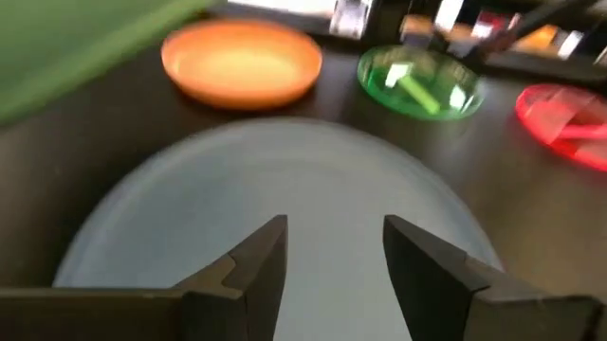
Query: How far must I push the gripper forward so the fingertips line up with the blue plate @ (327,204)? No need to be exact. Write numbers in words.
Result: Five inches
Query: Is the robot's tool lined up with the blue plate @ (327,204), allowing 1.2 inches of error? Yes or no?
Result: No
